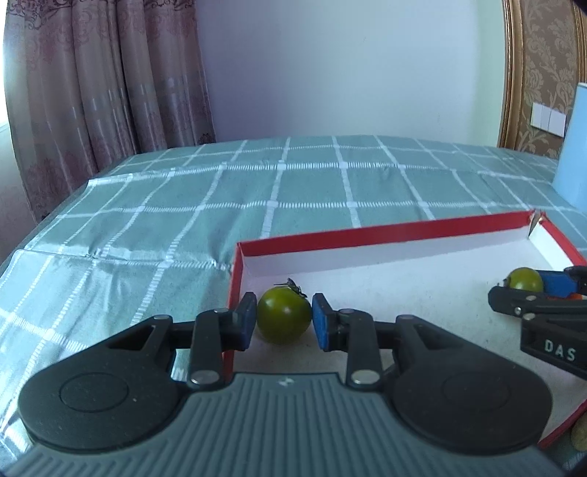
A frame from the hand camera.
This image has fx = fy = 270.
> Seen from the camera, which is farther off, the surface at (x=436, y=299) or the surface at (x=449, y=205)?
the surface at (x=449, y=205)
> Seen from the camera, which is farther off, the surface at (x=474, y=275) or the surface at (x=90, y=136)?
the surface at (x=90, y=136)
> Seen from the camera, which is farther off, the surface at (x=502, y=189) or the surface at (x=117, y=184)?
the surface at (x=117, y=184)
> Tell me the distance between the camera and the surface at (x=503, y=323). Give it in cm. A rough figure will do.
15 centimetres
